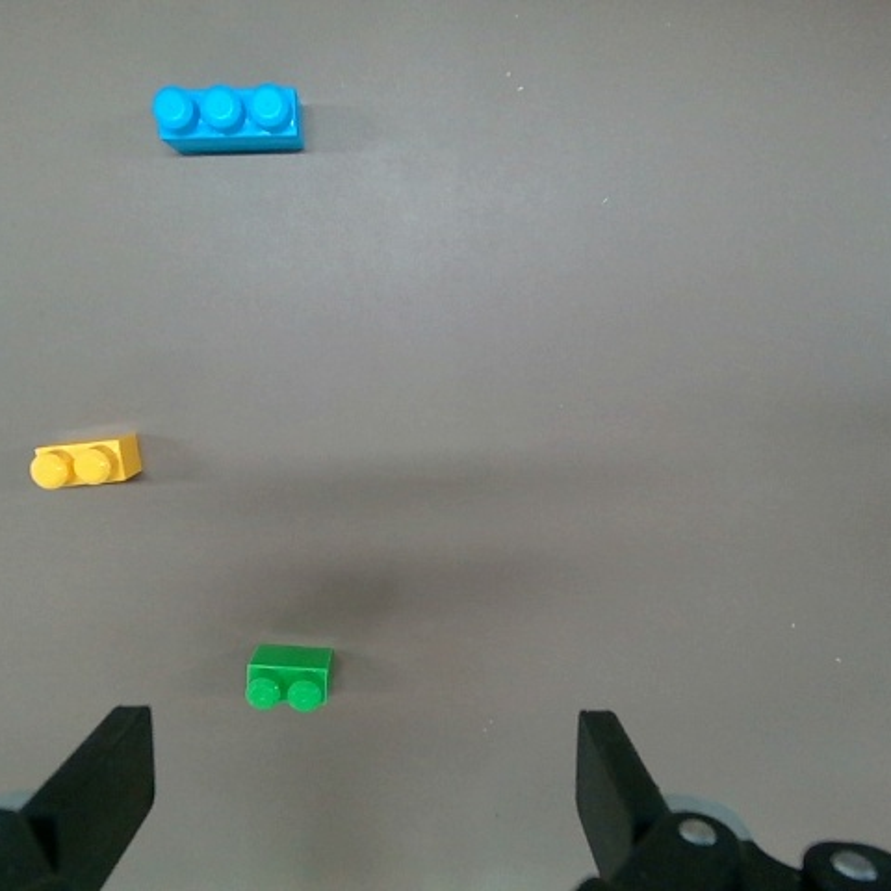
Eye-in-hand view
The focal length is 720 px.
1. Would you need to slide right to line up with the yellow block?
[A] Yes [B] No
B
2. Tell me whether the yellow block is above or below the gripper axis in the wrist view, and how far.
[A] down: 1.0 inches [B] up: 1.0 inches
B
3. Are the gripper fingertips closer than 30 inches to the blue brick at (219, 119)?
[A] No [B] Yes
B
